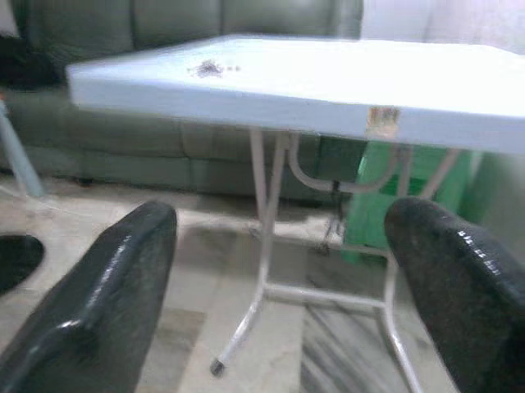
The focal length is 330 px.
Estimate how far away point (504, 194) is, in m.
0.902
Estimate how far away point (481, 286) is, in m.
0.063
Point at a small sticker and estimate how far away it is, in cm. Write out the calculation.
Pixel: (381, 122)
Edge pixels: (381, 135), (384, 106)
Size in pixels = sqrt((384 - 381)**2 + (135 - 106)**2) = 29 px
Physical size ~ 3.2 cm
Distance from the camera = focal length * physical size / size in pixels = 330 * 3.2 / 29 = 36.4 cm
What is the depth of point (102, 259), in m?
0.065
